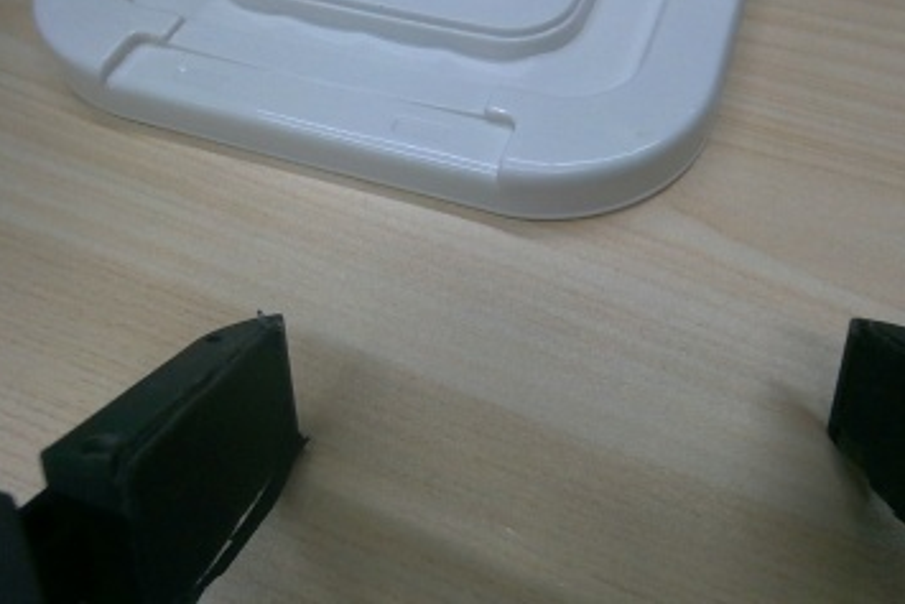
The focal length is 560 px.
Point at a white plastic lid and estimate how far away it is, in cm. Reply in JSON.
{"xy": [518, 103], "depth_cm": 11.6}
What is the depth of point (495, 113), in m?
0.115
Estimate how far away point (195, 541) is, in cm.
6.0
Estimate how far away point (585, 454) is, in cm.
9.5
